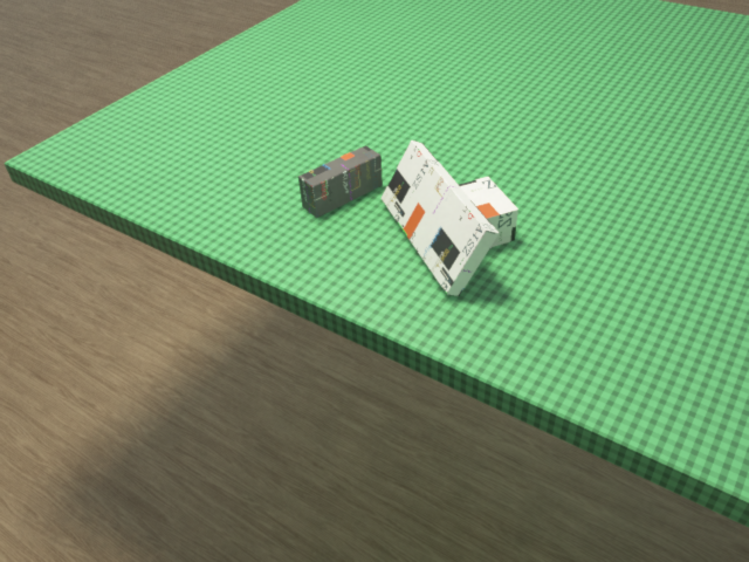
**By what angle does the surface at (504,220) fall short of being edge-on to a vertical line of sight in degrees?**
0

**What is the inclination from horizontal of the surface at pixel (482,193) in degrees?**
0

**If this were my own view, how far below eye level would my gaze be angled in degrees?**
42

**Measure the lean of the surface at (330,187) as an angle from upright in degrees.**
0

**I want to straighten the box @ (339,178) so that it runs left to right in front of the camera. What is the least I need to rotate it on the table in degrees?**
38

